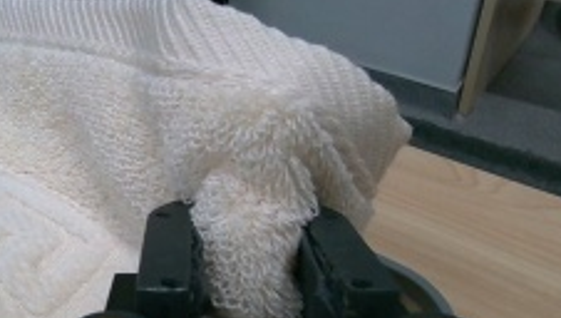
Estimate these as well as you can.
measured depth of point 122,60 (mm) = 134
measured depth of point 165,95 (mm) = 113
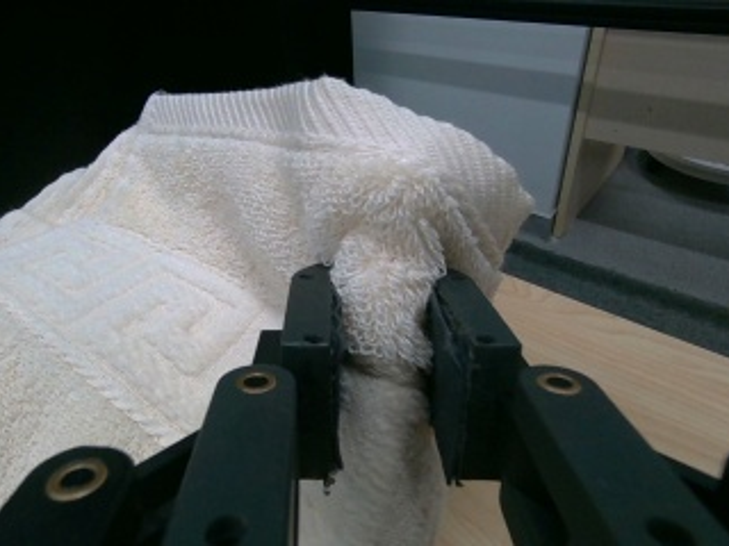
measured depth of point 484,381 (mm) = 76
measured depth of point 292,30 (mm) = 1088
